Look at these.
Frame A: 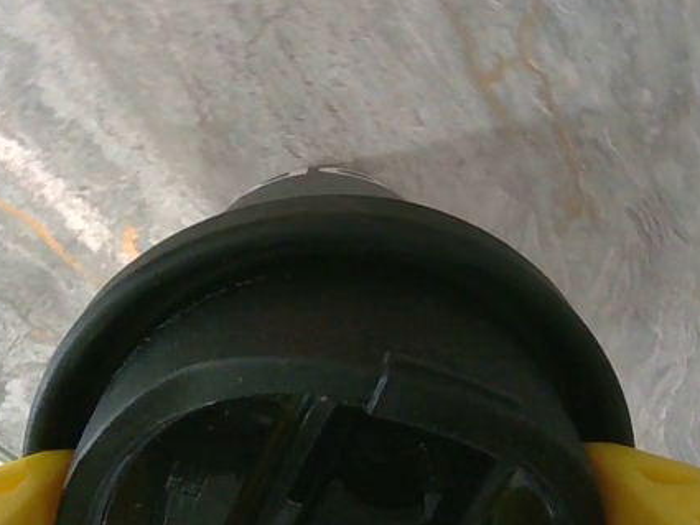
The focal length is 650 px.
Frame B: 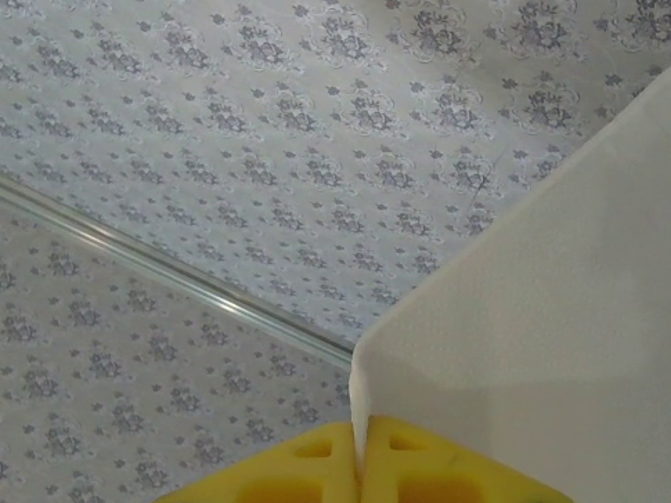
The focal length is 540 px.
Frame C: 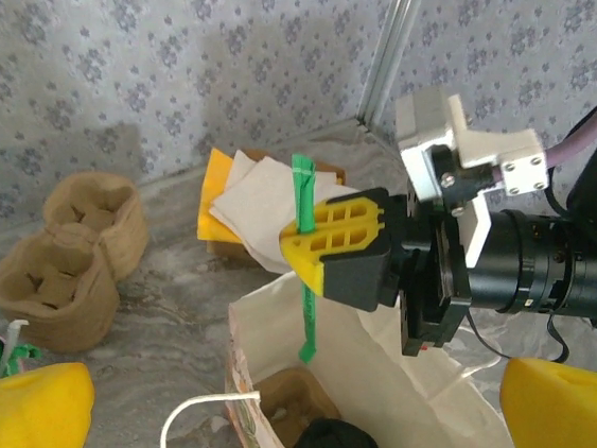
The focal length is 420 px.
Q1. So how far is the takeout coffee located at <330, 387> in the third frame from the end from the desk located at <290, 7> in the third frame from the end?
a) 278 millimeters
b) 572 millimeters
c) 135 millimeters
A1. c)

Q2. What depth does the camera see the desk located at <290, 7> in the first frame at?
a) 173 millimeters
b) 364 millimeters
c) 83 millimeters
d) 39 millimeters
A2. a)

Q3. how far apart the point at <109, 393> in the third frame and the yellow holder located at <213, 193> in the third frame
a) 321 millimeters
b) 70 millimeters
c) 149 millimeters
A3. a)

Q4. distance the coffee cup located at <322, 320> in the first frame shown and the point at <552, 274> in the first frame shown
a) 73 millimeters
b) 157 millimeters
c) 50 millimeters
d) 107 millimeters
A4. b)

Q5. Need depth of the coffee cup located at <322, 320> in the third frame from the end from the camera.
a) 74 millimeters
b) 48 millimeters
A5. a)

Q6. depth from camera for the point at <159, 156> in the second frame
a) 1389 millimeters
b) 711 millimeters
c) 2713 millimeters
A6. b)

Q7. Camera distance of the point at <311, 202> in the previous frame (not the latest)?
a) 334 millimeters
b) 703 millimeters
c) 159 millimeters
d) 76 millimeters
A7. b)

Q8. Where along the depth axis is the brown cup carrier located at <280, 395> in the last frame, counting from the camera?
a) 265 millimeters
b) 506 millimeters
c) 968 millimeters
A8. b)

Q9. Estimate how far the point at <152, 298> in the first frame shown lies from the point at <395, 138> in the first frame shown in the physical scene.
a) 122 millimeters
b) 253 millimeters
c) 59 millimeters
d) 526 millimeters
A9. a)

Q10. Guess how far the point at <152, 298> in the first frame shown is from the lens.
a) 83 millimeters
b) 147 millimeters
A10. a)

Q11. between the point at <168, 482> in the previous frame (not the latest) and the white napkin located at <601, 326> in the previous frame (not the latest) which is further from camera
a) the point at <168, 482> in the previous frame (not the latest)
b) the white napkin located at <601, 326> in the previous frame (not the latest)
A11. a)

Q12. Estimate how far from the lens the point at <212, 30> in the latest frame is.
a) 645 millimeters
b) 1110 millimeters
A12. a)

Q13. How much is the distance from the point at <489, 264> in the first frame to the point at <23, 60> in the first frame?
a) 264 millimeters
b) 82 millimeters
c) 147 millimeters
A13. c)

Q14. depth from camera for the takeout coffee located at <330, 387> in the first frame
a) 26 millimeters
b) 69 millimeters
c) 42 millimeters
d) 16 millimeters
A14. b)

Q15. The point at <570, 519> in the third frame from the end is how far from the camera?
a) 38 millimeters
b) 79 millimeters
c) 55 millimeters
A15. b)

